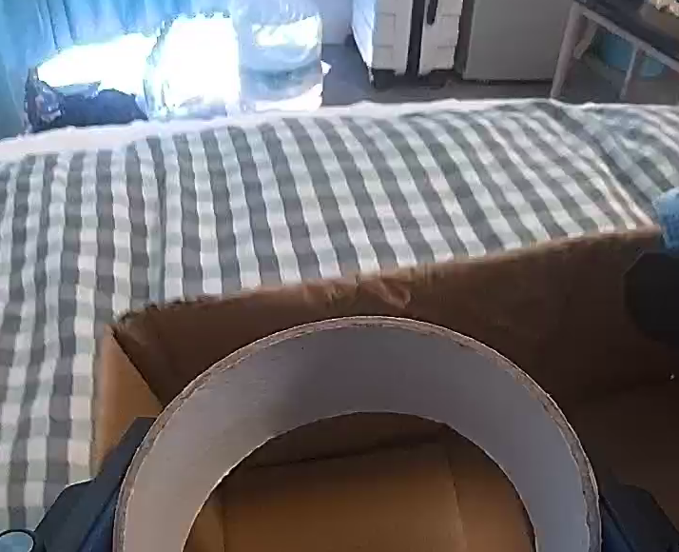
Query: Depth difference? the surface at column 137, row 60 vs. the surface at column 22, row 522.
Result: 1613mm.
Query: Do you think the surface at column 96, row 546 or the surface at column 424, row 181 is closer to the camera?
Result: The surface at column 96, row 546.
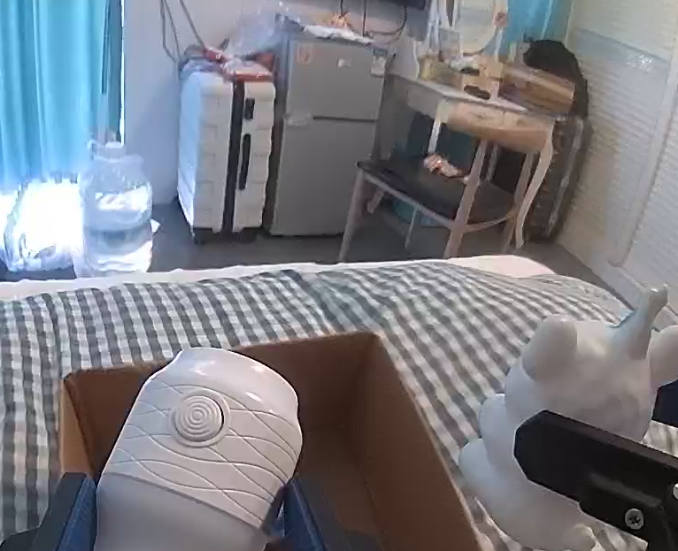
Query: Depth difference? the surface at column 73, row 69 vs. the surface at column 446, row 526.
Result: 1652mm.
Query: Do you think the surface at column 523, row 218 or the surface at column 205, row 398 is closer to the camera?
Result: The surface at column 205, row 398.
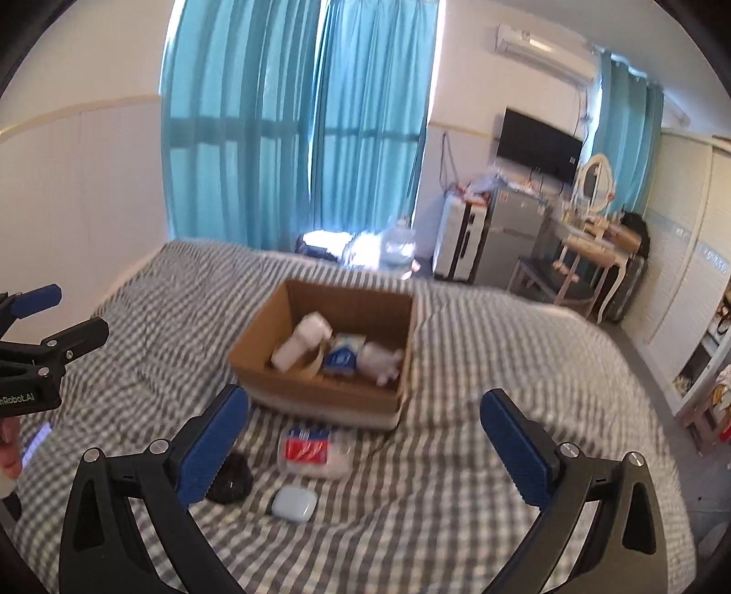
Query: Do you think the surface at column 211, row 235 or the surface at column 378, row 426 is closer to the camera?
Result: The surface at column 378, row 426.
